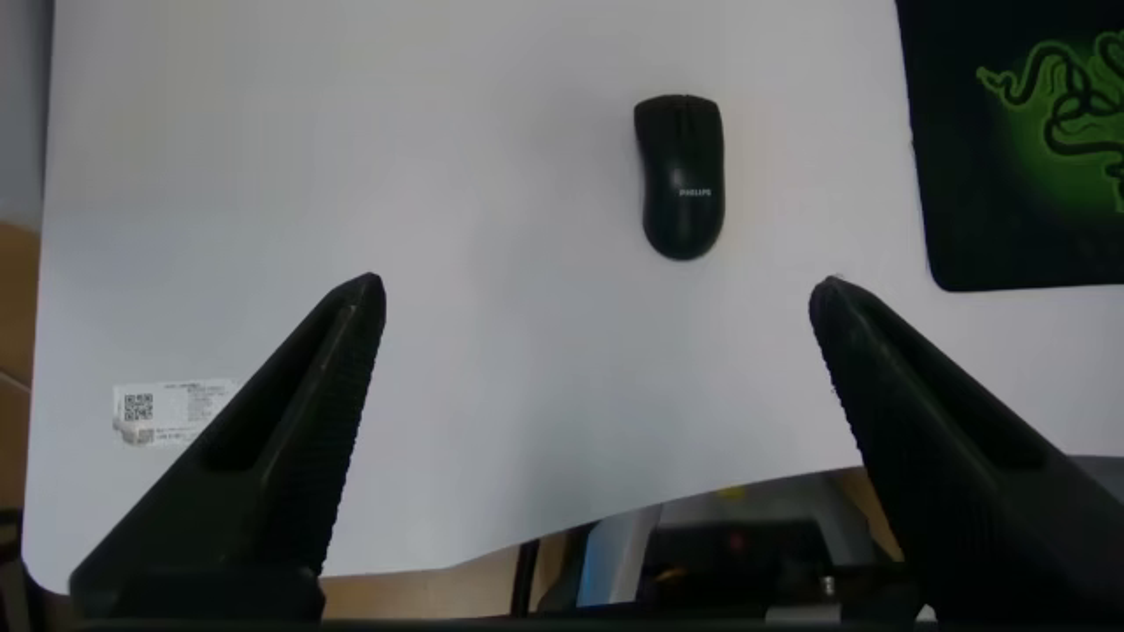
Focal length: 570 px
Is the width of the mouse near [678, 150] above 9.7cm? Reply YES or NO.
NO
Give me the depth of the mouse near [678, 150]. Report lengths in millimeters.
364mm
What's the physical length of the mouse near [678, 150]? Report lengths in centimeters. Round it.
11cm
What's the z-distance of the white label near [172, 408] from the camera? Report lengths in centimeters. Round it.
35cm
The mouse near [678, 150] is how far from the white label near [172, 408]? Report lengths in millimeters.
357mm
